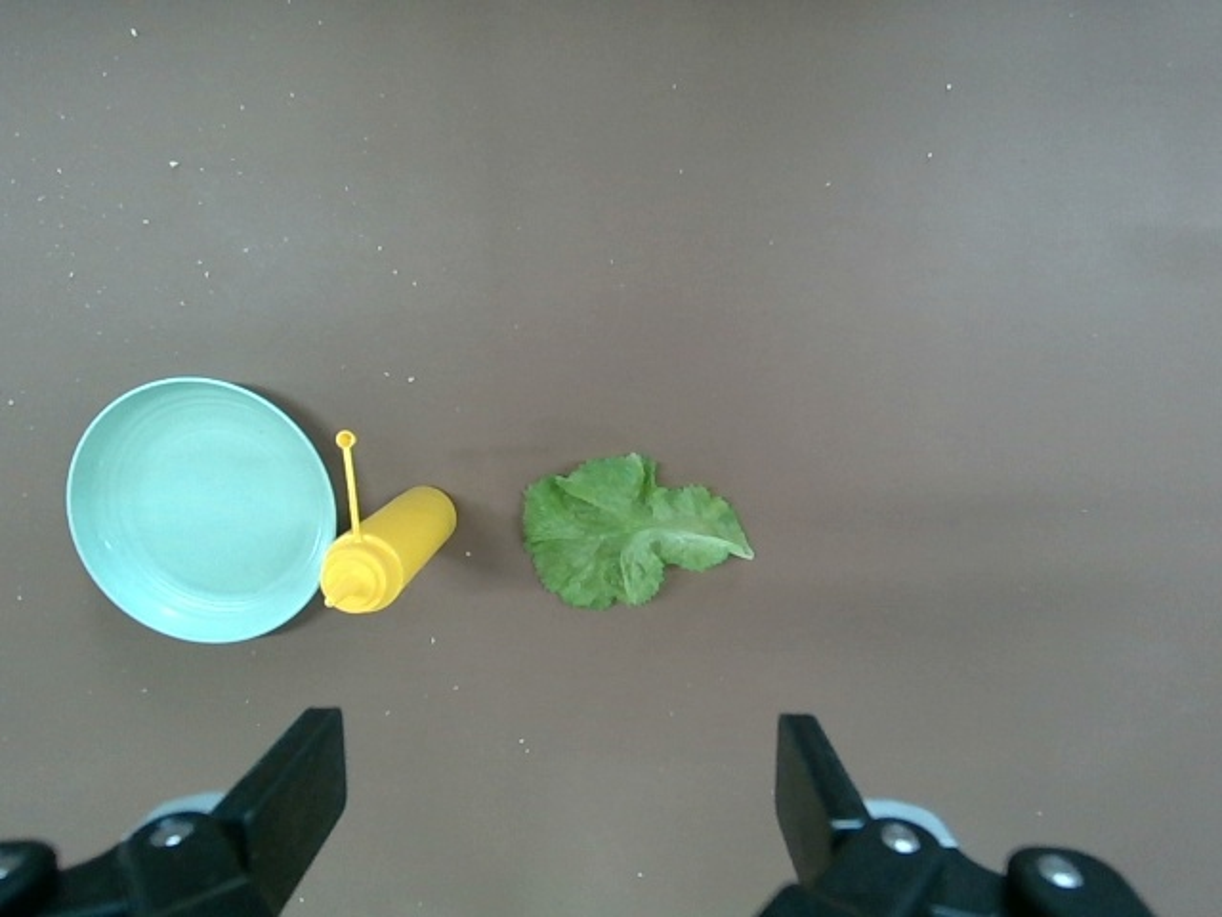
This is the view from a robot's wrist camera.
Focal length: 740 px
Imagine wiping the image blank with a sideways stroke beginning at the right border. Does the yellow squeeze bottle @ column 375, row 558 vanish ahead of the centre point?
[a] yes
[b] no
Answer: b
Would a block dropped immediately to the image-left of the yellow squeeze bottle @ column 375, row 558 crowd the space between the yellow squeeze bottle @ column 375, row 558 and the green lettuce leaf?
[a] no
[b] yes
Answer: a
